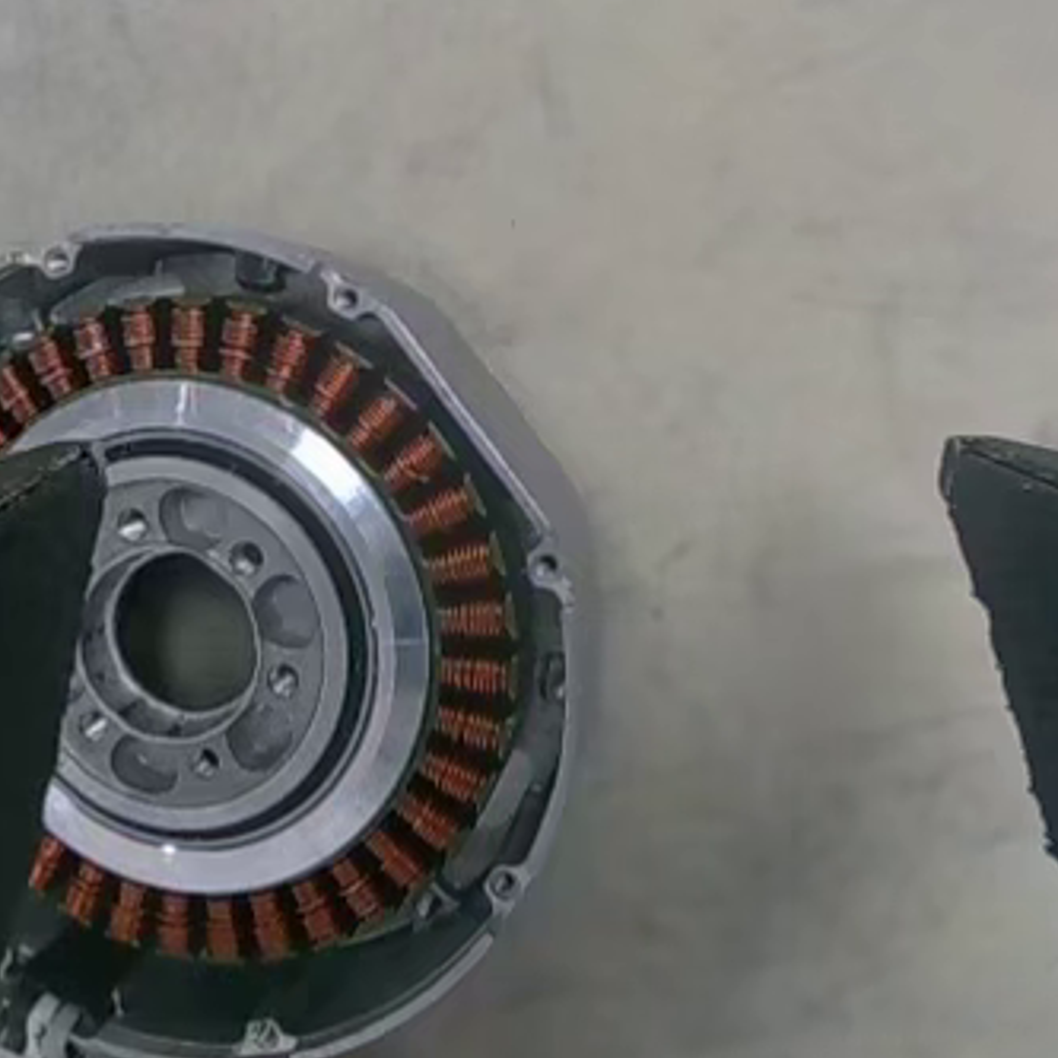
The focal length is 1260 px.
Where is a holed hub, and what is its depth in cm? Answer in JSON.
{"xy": [201, 637], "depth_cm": 14.5}
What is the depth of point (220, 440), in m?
0.136
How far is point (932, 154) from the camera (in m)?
0.126
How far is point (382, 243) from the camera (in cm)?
14.4
